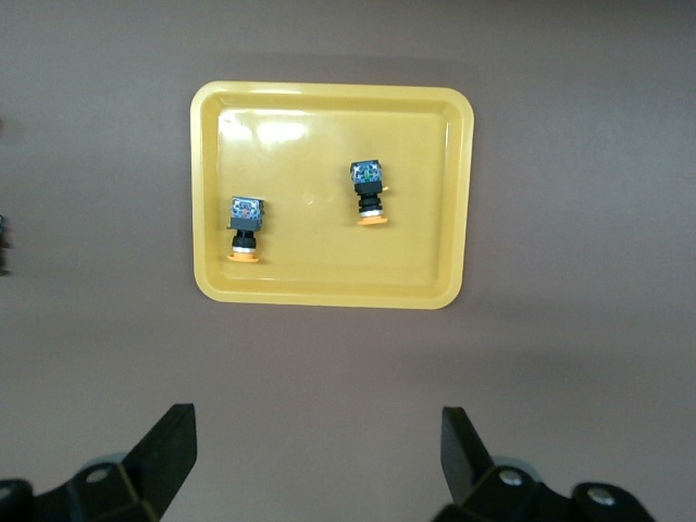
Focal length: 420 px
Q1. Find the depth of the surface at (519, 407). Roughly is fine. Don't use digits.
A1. twenty-three inches

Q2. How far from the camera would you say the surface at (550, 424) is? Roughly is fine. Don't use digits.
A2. twenty-three inches

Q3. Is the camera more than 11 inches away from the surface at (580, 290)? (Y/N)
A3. Y

